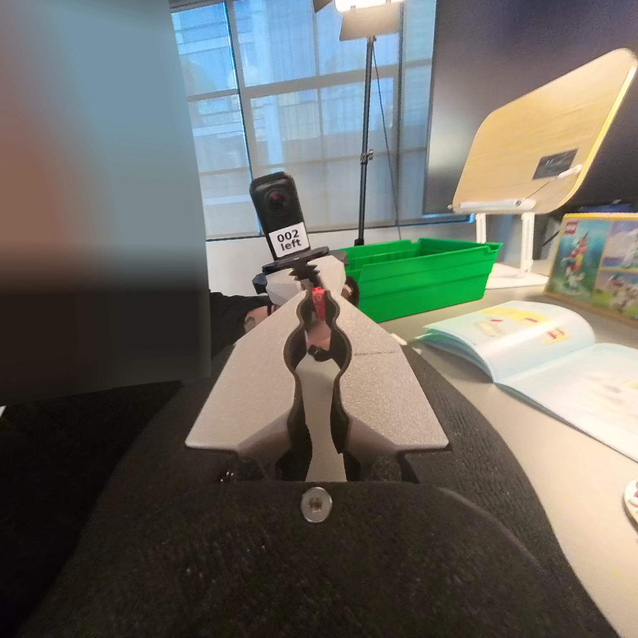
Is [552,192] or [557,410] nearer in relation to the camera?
[557,410]

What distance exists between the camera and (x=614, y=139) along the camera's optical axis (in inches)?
48.01

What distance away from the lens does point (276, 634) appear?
3.7 cm

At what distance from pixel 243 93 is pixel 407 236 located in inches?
84.91

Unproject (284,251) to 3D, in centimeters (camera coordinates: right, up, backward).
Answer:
(-3.8, 7.5, -30.0)

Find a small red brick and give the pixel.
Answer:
[319, 305]

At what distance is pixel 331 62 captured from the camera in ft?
7.98

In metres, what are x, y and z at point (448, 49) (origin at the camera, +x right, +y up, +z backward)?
(0.582, 1.215, -1.207)

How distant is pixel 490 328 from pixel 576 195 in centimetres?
158.2

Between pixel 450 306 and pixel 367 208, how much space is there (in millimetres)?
2646

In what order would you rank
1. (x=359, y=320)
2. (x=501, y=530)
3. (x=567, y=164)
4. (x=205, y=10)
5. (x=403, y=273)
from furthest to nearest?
(x=205, y=10) > (x=567, y=164) > (x=403, y=273) > (x=359, y=320) > (x=501, y=530)

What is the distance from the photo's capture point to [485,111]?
4.166ft

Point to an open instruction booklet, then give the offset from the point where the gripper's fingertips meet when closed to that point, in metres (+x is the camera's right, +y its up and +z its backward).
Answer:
(517, 345), offset (0.224, -0.043, -0.147)

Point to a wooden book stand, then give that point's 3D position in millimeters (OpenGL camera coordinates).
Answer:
(545,138), at (426, 339, -503)

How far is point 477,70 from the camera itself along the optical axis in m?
1.22

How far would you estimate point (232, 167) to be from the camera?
2.87 m

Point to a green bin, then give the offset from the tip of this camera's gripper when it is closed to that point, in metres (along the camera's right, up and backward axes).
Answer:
[414,276], offset (0.151, 0.054, -0.270)

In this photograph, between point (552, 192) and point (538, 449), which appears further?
point (552, 192)

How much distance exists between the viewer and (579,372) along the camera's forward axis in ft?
0.90

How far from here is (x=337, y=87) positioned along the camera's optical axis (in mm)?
2497

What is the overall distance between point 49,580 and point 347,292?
278 mm
